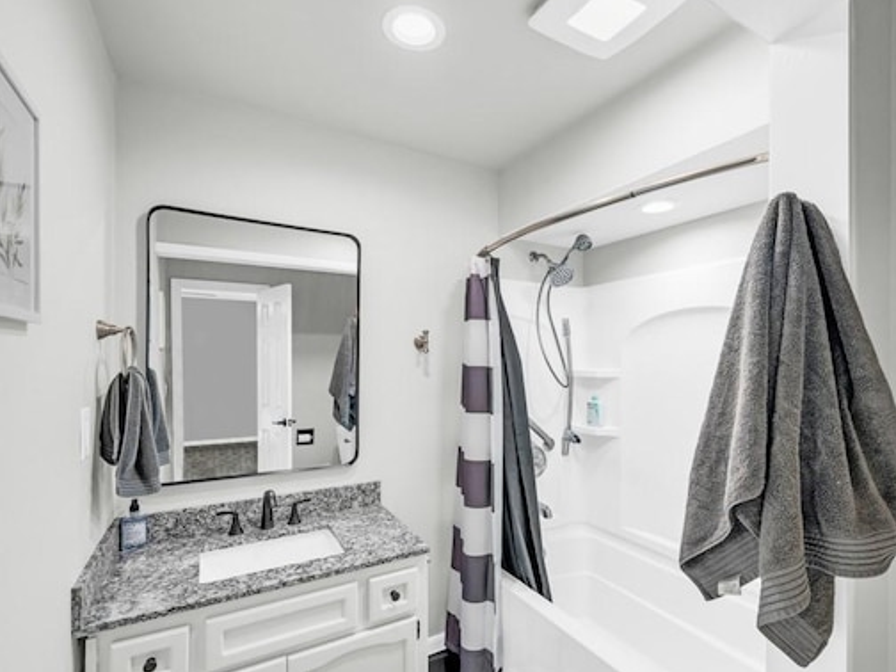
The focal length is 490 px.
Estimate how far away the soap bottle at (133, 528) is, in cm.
169.1
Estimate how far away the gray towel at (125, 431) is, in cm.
144.5
